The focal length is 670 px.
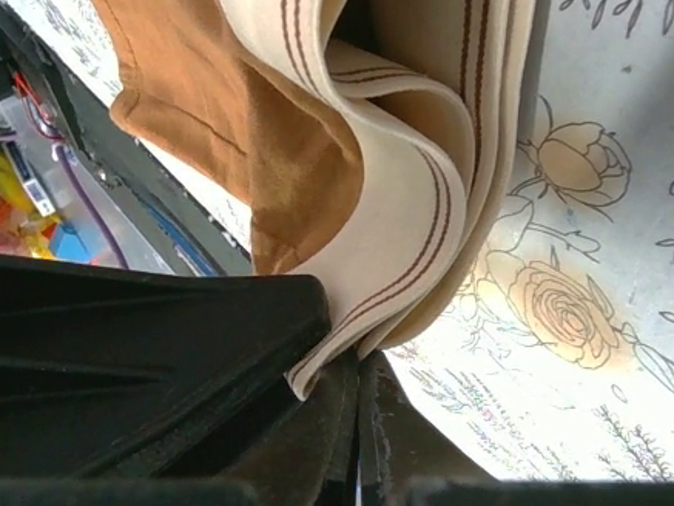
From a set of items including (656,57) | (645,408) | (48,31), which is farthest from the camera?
(48,31)

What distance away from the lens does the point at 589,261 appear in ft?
0.410

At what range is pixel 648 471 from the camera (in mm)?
144

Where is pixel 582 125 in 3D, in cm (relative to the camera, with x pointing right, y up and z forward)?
(4.1, 2.1, 10.9)

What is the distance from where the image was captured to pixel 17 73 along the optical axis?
47.9 centimetres

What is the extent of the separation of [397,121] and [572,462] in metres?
0.109

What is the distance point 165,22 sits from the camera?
0.220 m

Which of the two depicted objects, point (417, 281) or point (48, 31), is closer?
point (417, 281)

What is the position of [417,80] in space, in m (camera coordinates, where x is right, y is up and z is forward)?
(0.013, 0.028, 0.111)

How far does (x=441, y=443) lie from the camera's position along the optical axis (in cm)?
8.8

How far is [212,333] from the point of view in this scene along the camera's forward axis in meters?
0.130

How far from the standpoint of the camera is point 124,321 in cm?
13.5

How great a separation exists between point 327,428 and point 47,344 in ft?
0.221

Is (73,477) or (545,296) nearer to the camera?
(73,477)

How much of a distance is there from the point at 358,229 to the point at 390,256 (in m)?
0.011

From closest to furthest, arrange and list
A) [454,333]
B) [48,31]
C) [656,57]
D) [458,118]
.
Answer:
[656,57], [458,118], [454,333], [48,31]

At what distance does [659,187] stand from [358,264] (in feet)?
0.190

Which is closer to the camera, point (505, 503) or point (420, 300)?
point (505, 503)

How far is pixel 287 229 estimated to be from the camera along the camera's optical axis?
0.533 feet

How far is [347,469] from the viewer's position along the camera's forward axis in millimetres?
86

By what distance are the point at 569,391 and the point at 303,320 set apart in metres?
0.068

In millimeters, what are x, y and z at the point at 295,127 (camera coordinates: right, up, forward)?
(-9, 28, 150)

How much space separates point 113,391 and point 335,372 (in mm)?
41
